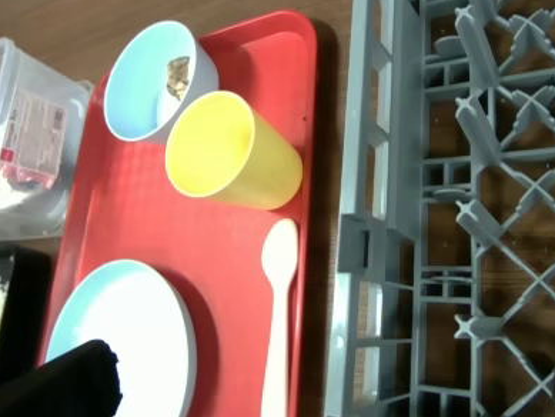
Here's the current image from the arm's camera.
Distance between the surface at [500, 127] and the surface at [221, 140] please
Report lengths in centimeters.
Roughly 19.8 cm.
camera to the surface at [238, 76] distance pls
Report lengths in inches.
Roughly 17.3 in.
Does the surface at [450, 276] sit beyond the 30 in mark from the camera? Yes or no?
No.
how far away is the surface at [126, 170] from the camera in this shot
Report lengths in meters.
Roughly 0.503 m.
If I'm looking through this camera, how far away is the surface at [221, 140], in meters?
Roughly 0.355 m.
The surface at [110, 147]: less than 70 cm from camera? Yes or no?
Yes.
